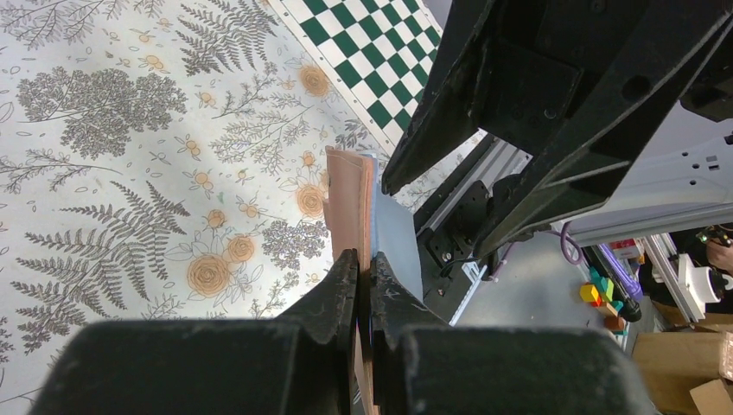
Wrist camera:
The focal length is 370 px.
Prompt: Need depth of the point at <672, 244> from the camera. A rough figure will do.
Response: Approx. 1264 millimeters.

Prompt: Give me the depth of the point at <60, 18>. A rough figure will do.
Response: Approx. 338 millimeters.

Prompt: distance camera the point at <37, 275>
A rough figure will do.
Response: Approx. 284 millimeters.

Prompt: Which sits further from the lens, the point at <220, 121> or the point at <60, 156>?
Response: The point at <220, 121>.

Prompt: What is the depth value of the point at <47, 43>? A rough figure will do.
Response: Approx. 327 millimeters.

Prompt: Camera-to-point at <99, 22> range? A rough figure will do.
Response: Approx. 357 millimeters.

Prompt: Please give distance of the point at <672, 244> from the point at <60, 18>. A rough figure will do.
Response: Approx. 1644 millimeters.

